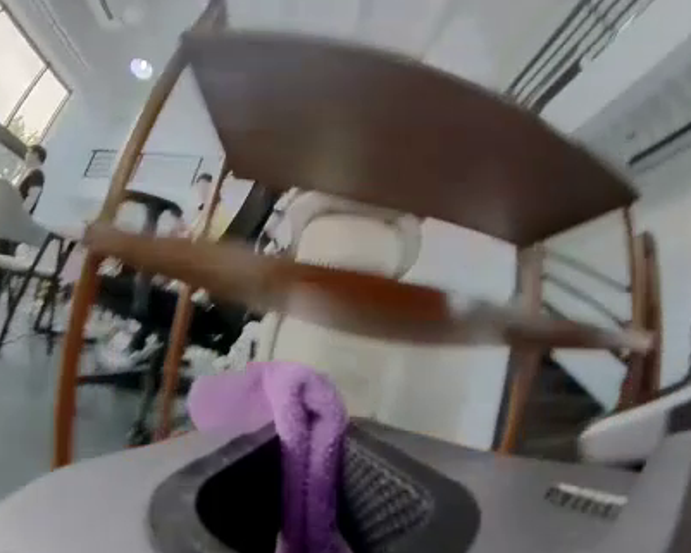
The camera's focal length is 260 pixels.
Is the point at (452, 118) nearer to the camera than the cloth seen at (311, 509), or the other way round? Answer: cloth seen at (311, 509)
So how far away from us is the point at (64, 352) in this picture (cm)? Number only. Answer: 12.4
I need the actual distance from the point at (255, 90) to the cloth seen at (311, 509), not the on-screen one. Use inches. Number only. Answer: 14.1
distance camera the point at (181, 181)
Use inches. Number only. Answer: 165.1
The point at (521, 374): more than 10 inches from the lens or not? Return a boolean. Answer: true
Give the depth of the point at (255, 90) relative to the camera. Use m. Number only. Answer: 0.250
